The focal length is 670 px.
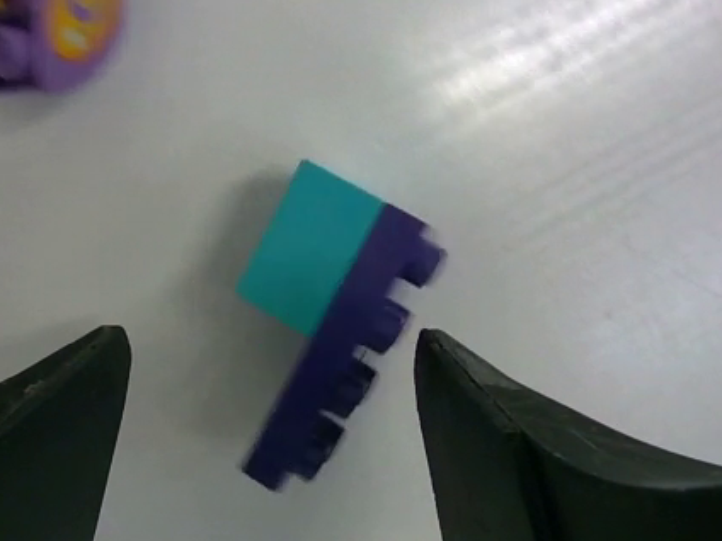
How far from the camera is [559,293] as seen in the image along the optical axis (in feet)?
0.578

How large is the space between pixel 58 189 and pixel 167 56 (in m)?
0.041

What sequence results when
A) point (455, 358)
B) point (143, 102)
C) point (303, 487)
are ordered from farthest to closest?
1. point (303, 487)
2. point (143, 102)
3. point (455, 358)

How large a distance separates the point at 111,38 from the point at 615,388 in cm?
15.1

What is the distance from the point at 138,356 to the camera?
16.5cm

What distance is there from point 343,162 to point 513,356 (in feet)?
0.221

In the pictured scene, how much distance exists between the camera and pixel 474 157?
0.545ft

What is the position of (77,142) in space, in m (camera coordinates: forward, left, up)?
(0.153, 0.068, 0.031)

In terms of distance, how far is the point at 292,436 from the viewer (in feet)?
0.493

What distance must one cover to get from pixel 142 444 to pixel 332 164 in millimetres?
88

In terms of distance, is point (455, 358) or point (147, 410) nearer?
point (455, 358)

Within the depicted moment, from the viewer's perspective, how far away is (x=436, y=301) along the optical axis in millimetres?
172

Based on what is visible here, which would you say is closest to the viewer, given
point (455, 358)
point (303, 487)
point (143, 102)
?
point (455, 358)

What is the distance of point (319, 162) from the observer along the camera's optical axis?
161 mm

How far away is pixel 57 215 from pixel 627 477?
0.447 feet

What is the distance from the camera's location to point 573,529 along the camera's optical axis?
0.068m

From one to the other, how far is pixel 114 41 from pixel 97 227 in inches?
1.86

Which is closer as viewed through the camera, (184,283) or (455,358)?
(455,358)

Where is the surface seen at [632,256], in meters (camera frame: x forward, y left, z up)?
(0.177, -0.069, 0.004)

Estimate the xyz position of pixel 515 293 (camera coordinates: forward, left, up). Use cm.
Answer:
(17.5, -3.9, -0.6)

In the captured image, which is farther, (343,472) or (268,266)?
(343,472)

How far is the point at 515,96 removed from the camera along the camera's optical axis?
165mm

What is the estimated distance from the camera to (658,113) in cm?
17.0
